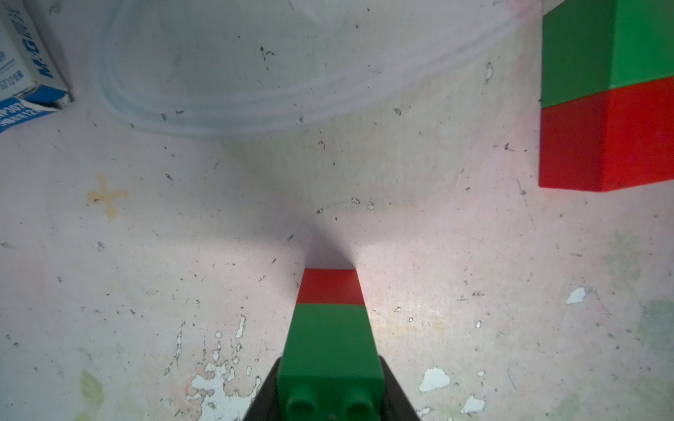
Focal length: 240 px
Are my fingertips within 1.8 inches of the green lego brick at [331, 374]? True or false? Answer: True.
